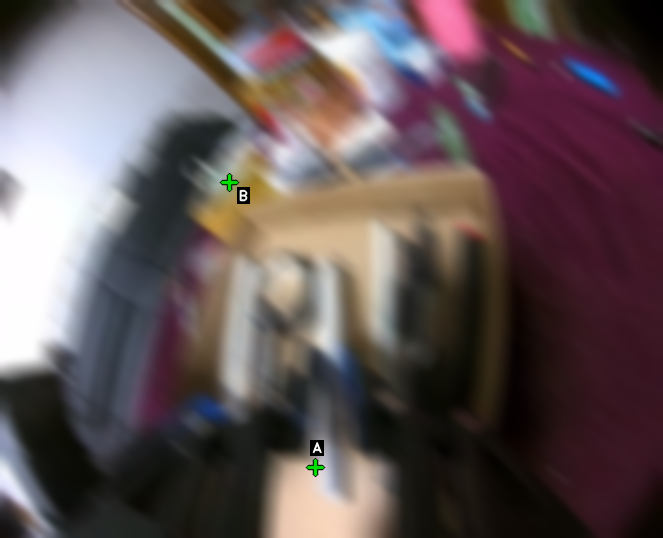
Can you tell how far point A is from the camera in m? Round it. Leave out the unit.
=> 0.12
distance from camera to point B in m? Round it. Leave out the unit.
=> 0.28
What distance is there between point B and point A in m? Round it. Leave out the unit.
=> 0.30
